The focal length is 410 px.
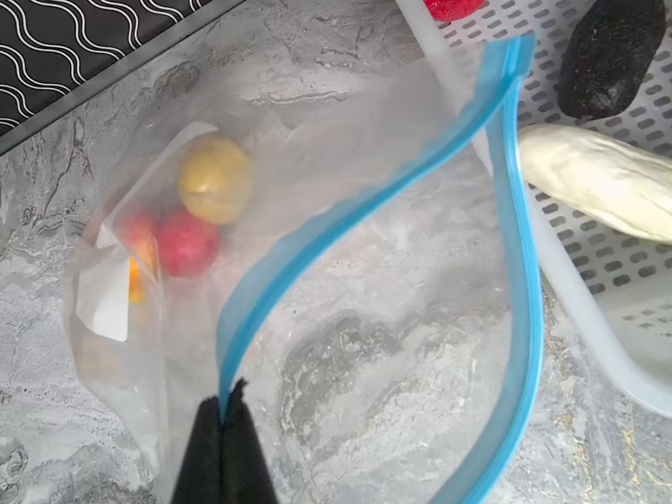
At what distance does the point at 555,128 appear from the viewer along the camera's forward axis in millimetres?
311

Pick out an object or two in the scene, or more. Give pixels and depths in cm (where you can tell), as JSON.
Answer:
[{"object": "yellow potato", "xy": [216, 177], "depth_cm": 35.5}, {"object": "yellow-orange fruit", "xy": [139, 254]}, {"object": "zipper", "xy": [523, 292]}, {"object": "zip-top bag", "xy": [351, 228]}]

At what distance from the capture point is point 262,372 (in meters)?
0.366

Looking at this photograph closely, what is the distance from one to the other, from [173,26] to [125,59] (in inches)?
2.62

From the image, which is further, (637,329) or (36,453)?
(36,453)

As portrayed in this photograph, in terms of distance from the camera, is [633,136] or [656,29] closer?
[656,29]

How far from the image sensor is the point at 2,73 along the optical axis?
1.165ft

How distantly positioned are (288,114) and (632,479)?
0.340 m

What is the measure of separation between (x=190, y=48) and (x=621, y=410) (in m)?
0.442

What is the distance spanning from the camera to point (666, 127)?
13.83 inches

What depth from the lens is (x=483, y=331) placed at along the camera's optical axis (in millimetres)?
357

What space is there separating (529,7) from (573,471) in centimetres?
31.9

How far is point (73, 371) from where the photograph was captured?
378 millimetres

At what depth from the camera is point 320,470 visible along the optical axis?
1.175ft

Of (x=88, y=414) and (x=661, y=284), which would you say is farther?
(x=88, y=414)

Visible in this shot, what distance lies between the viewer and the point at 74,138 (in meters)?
0.394

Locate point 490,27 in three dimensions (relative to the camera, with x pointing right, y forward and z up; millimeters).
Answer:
(123, 363, 174)

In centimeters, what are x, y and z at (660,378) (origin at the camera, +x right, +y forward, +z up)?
(14.6, 25.2, -5.2)
